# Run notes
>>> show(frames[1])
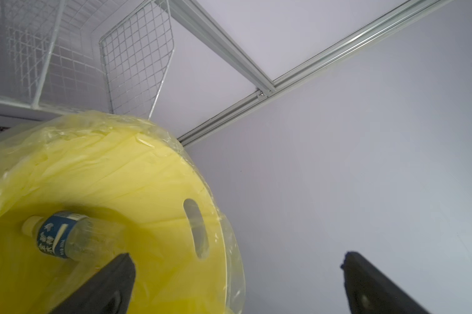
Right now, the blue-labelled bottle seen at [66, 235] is 28.7cm from the gripper tips.
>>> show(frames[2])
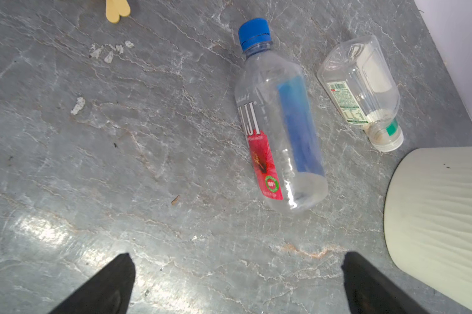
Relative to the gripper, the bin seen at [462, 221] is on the right.
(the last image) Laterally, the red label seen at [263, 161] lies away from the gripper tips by 3.1cm to the right.
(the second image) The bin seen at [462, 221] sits 26.8cm from the camera.
